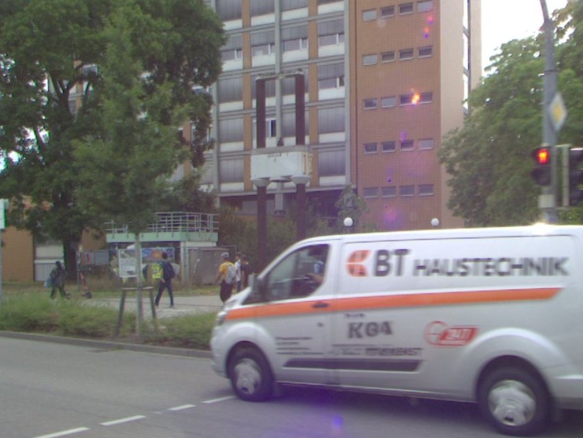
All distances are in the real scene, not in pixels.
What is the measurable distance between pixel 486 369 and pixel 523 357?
0.40 m

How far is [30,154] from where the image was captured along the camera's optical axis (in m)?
37.8

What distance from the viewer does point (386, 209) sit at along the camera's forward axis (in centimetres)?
5512

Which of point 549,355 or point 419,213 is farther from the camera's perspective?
point 419,213

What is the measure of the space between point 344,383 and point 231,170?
56609mm

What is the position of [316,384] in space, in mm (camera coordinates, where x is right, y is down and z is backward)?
(296, 1804, -7367)

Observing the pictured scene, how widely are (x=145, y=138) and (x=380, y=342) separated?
9151 millimetres

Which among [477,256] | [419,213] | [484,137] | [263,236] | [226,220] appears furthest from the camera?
[419,213]

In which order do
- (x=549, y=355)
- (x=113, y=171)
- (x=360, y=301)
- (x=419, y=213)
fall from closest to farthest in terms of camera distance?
(x=549, y=355), (x=360, y=301), (x=113, y=171), (x=419, y=213)

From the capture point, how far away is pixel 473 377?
244 inches

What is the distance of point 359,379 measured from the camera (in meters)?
6.99

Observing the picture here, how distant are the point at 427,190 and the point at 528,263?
48481 millimetres

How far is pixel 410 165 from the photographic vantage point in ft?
178

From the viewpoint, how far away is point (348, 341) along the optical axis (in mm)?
7063

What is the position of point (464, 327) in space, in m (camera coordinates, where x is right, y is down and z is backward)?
(1.71, 1.02, -6.29)

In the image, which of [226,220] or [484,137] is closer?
[484,137]

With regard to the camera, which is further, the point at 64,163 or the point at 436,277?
the point at 64,163

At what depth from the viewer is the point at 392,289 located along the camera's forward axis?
683 cm

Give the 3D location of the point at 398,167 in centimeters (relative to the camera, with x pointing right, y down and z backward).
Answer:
(904, -411, -5479)

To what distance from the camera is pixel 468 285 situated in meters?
6.33

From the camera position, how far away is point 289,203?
60.8 meters

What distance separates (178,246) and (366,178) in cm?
2844

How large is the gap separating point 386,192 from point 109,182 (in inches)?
1682
